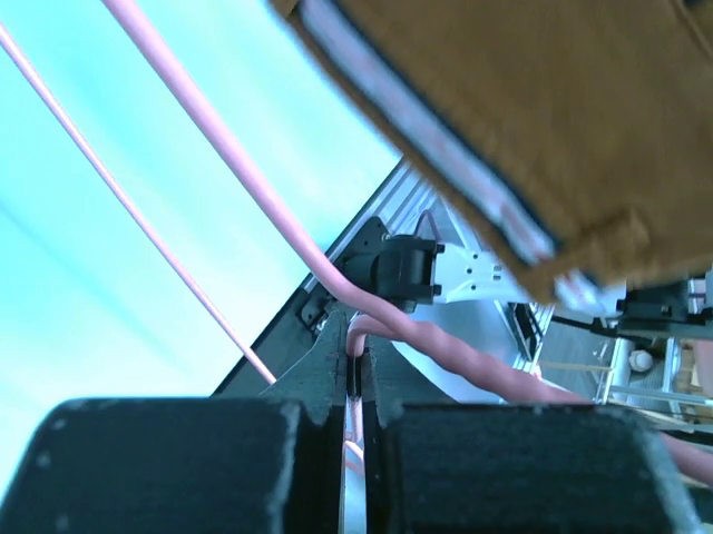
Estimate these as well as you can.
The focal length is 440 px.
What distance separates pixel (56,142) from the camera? The z-distance from the camera to pixel (56,142) is 14.5 inches.
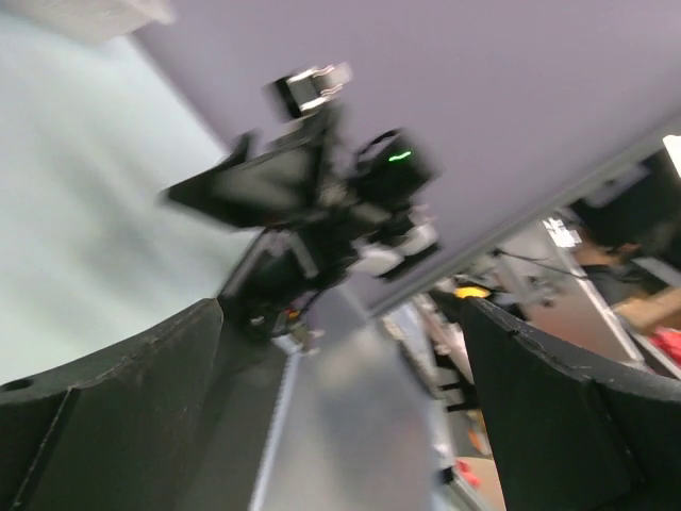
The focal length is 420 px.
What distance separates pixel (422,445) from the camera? The z-distance from the camera to pixel (422,445) is 29.0 inches.
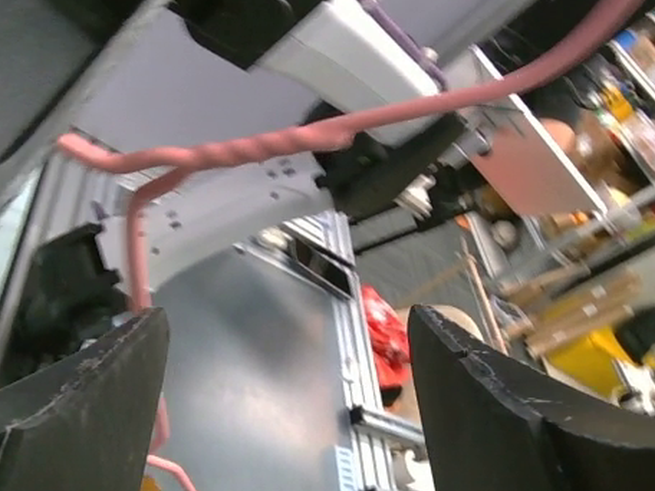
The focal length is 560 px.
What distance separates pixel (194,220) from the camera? The z-distance from the camera to pixel (194,220) is 18.7 inches.
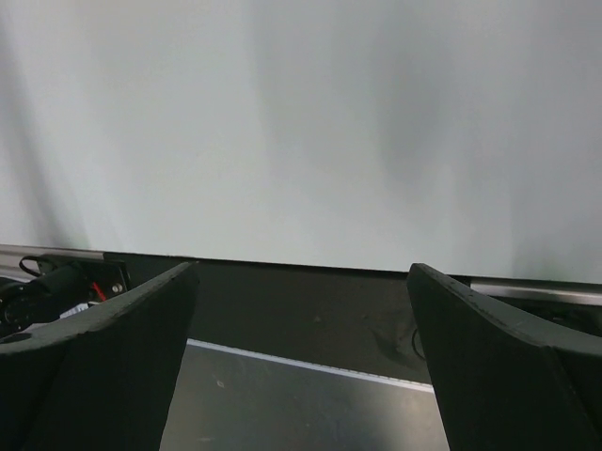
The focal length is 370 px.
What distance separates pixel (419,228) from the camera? The z-distance from the camera to pixel (419,228) is 13.2 inches.
